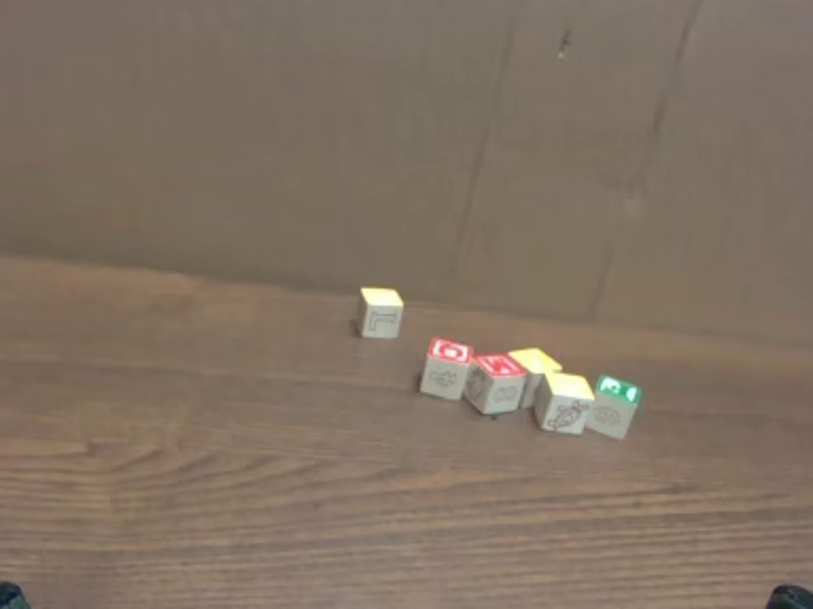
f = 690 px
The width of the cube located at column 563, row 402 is 3.5 cm.
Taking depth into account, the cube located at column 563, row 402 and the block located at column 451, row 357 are 8.1 cm apart.
